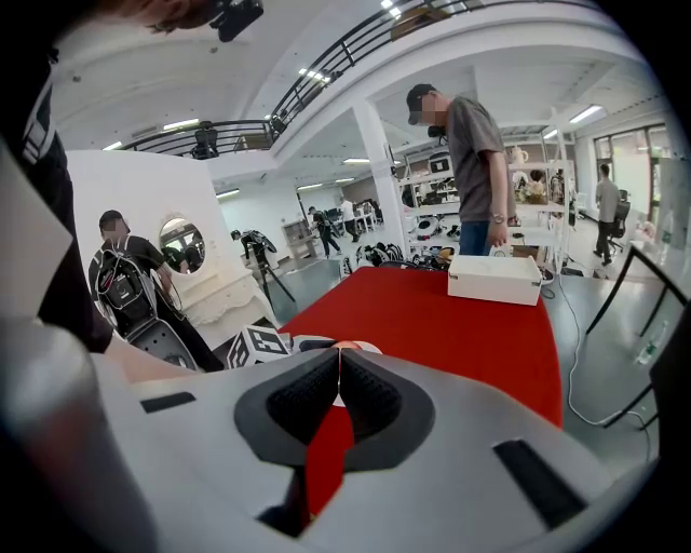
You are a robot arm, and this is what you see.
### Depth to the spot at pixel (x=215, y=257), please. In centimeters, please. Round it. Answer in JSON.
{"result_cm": 145}

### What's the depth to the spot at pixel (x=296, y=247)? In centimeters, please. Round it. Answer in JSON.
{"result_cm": 498}

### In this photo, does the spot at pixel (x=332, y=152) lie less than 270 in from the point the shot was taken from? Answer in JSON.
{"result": true}

